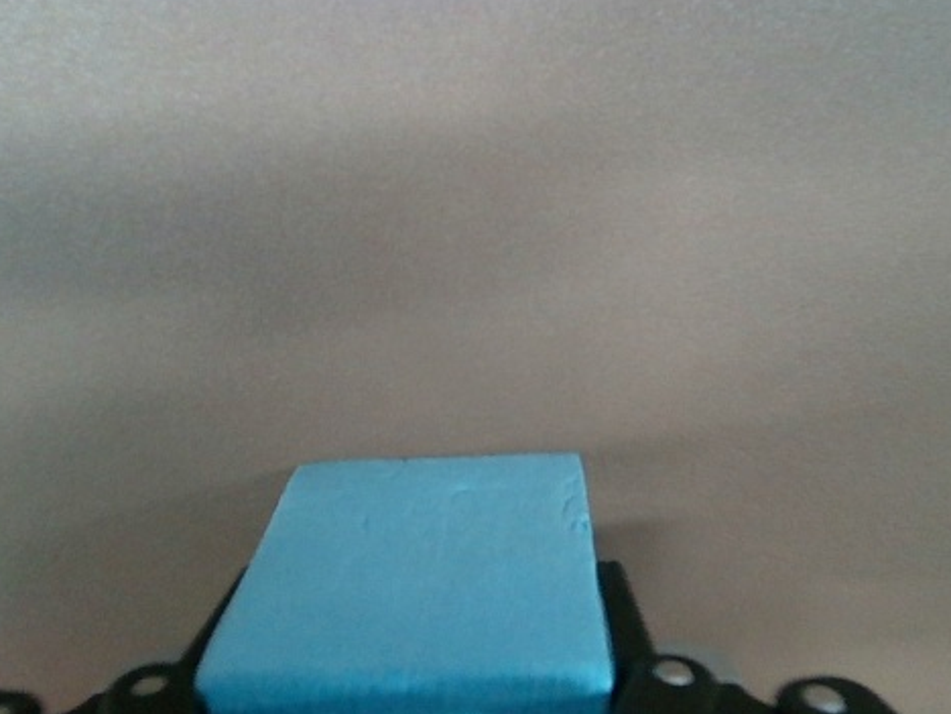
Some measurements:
How far to the left or right of where the gripper is pointing is the light blue block at (411,578)?
Left 0.2 centimetres
Camera-to-light blue block at (411,578) range?
A) 6.1 centimetres B) 12.8 centimetres C) 27.0 centimetres
B)
